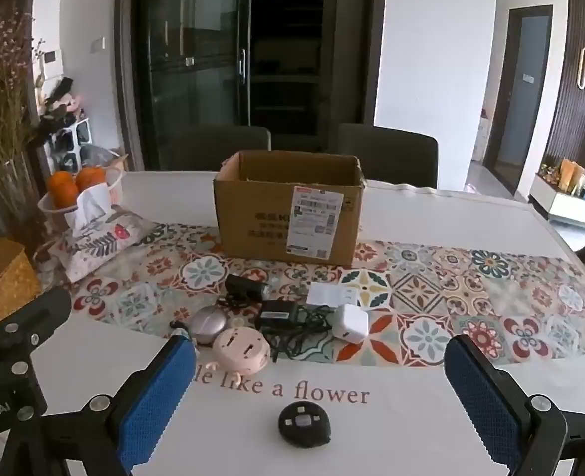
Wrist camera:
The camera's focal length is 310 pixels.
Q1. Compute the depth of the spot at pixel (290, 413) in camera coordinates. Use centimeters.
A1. 29.2 cm

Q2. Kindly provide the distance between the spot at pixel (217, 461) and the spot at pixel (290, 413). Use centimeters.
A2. 10.2 cm

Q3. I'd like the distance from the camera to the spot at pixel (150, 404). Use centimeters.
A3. 7.5 cm

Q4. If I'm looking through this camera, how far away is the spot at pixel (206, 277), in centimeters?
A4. 51.3 cm

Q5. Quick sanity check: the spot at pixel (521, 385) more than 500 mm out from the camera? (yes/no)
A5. no

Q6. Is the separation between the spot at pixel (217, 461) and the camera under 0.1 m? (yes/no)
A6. no

